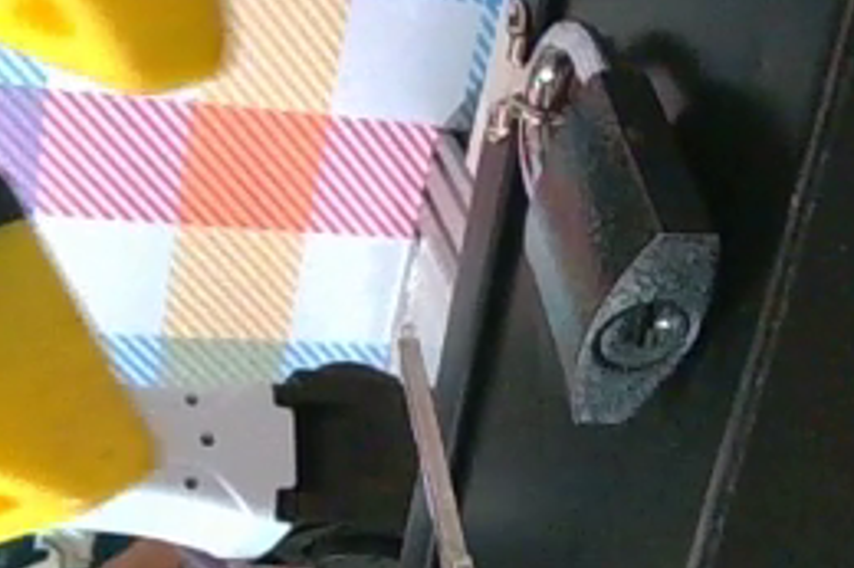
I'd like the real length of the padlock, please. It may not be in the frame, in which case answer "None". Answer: Approximately 5.0 cm.
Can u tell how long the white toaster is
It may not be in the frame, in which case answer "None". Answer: None
